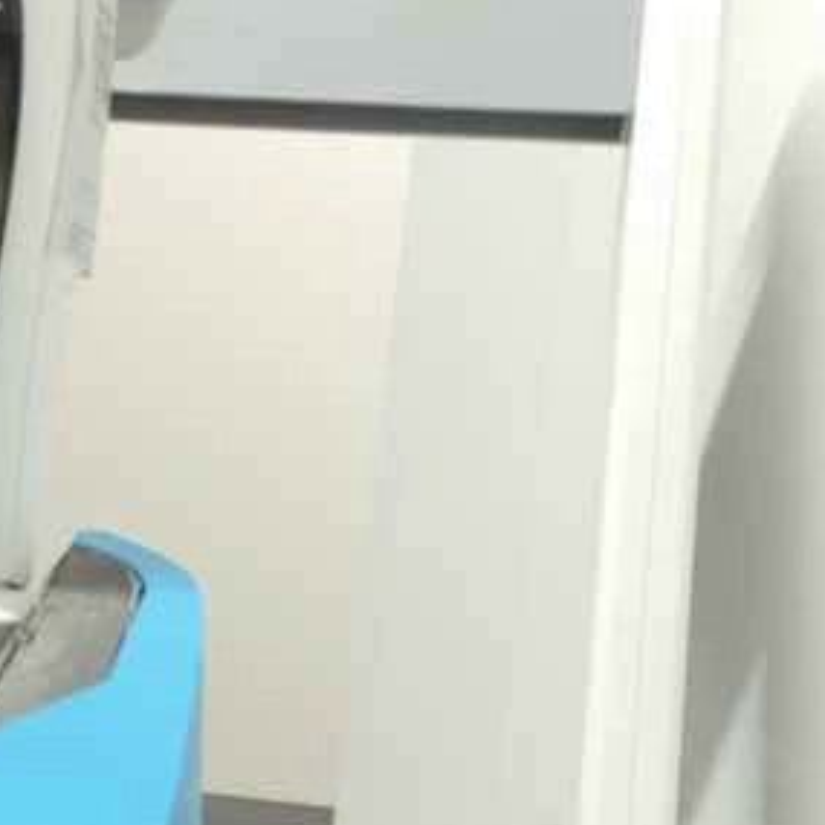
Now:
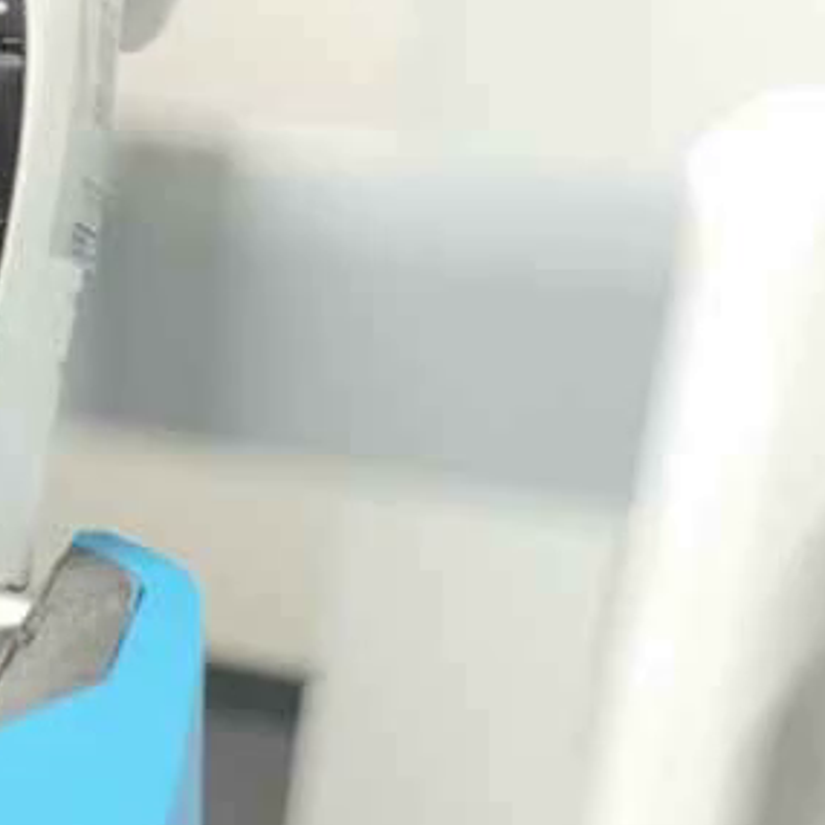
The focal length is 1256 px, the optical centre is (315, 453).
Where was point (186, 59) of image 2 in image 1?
[184, 272]
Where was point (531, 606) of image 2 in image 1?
[526, 420]
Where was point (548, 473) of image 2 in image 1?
[545, 84]
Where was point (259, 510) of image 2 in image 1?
[246, 677]
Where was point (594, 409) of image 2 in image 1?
[571, 40]
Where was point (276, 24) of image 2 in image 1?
[261, 240]
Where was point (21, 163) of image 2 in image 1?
moved
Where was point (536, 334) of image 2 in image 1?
out of view
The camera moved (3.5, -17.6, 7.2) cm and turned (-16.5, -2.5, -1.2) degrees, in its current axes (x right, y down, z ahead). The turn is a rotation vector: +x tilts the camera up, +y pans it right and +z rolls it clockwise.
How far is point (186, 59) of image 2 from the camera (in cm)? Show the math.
In image 1: (184, 272)
Lens distortion: small
Corrected for the turn = (184, 272) rotated by (16.5, 2.5, 1.2) degrees = (239, -126)
Parallax in y = -126 − 59 = -185 px
Pixels from centre = -126 − 453 = -579 px
Depth = (focal length × move down − pixels from centre × move ahead) ÷ parallax = (1256 × (-17.6) − (-579) × 7.2) ÷ (-185) = (-22105.6 − (-4168.8)) ÷ (-185) = -17936.8 ÷ (-185) = 97.0 cm
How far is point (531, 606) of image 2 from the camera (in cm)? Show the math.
In image 1: (526, 420)
Lens distortion: small
Corrected for the turn = (526, 420) rotated by (16.5, 2.5, 1.2) degrees = (600, 48)
Parallax in y = 48 − 606 = -558 px
Pixels from centre = 48 − 453 = -405 px
Depth = (focal length × move down − pixels from centre × move ahead) ÷ parallax = (1256 × (-17.6) − (-405) × 7.2) ÷ (-558) = (-22105.6 − (-2916)) ÷ (-558) = -19189.6 ÷ (-558) = 34.4 cm
